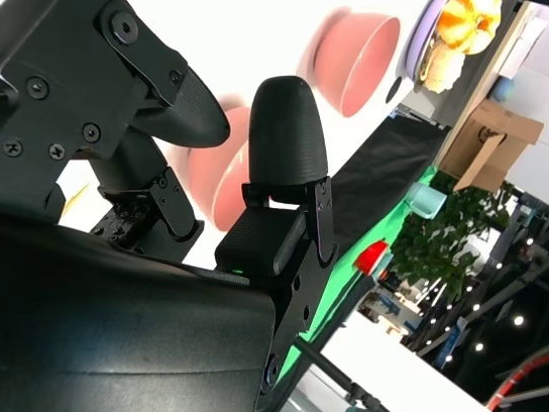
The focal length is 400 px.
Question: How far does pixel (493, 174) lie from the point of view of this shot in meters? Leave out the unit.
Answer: 1.98

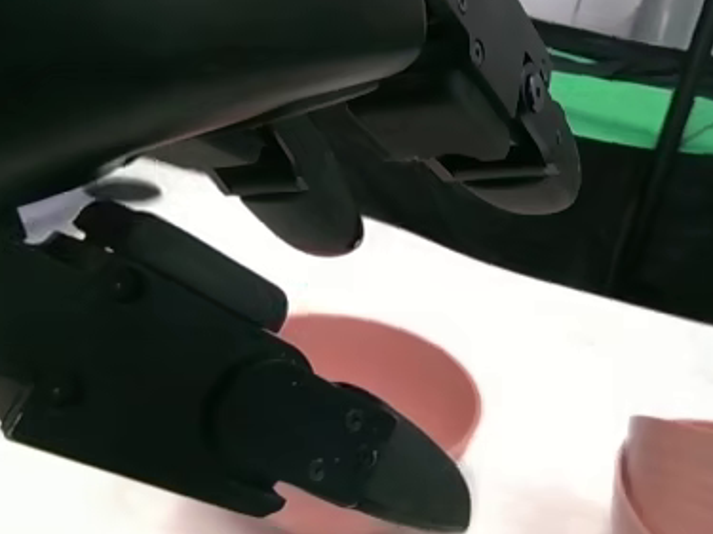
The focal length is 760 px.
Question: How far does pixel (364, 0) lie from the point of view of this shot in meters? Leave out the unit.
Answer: 0.08

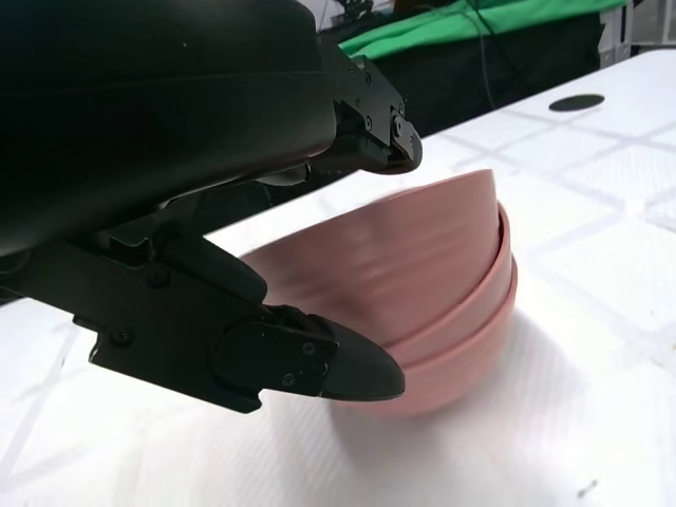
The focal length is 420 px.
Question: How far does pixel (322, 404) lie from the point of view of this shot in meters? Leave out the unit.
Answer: 0.23

